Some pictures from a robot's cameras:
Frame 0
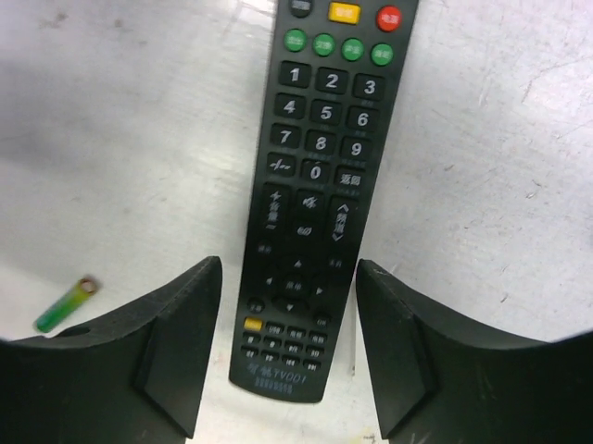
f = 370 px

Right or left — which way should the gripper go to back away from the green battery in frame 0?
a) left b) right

b

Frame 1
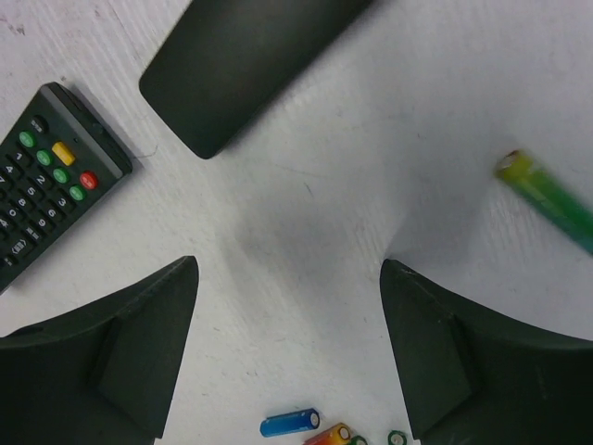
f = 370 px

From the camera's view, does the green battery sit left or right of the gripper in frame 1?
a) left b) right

b

